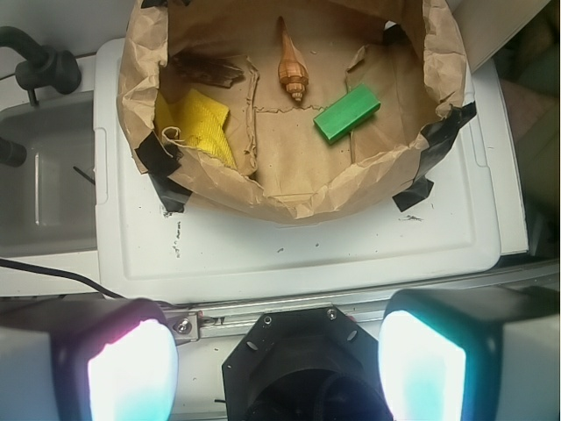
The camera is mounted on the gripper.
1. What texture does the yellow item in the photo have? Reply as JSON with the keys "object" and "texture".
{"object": "yellow item", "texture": "ribbed"}
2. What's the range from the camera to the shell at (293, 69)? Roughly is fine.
11 in
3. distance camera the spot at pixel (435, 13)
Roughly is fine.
8 in
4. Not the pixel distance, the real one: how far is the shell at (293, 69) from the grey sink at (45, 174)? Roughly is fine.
12 in
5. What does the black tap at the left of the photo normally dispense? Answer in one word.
Water
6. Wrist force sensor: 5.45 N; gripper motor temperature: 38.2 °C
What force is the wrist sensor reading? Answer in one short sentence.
The wrist force sensor reads 5.45 N.
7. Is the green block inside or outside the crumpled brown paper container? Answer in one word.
Inside
